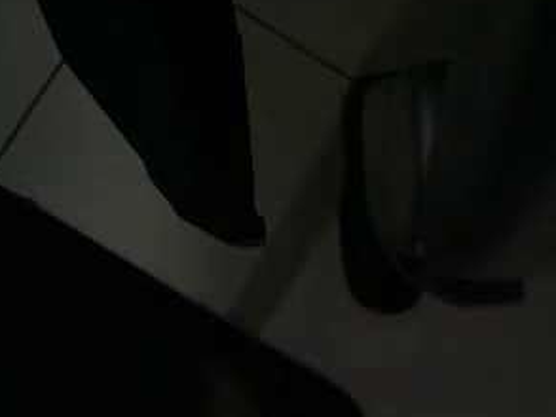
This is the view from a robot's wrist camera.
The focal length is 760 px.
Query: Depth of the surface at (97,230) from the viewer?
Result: 64.7 centimeters.
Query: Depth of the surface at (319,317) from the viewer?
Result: 61.8 centimeters.
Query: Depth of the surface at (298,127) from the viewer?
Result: 63.8 centimeters.
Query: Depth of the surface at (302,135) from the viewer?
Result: 63.7 centimeters.
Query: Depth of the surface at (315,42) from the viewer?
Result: 64.6 centimeters.
